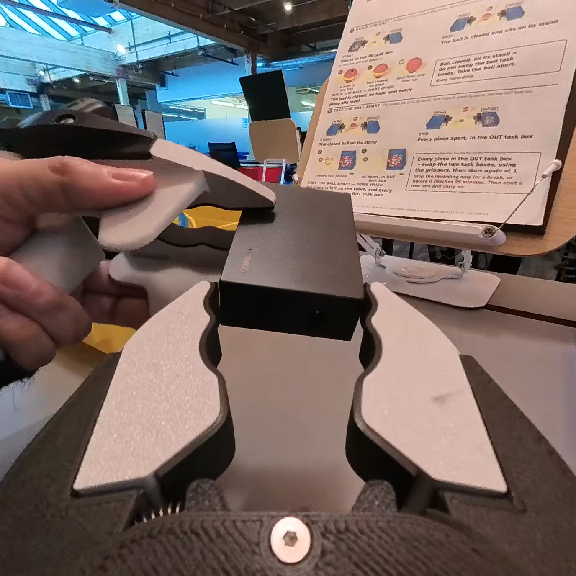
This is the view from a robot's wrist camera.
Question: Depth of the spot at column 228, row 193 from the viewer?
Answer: 151 millimetres

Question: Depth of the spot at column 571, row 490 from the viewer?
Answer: 58 millimetres

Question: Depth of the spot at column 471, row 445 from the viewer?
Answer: 66 millimetres

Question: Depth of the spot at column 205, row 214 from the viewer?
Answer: 528 millimetres

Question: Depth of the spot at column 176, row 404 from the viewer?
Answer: 75 millimetres

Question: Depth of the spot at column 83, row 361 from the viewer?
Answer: 312 millimetres

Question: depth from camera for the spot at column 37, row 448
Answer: 66 millimetres

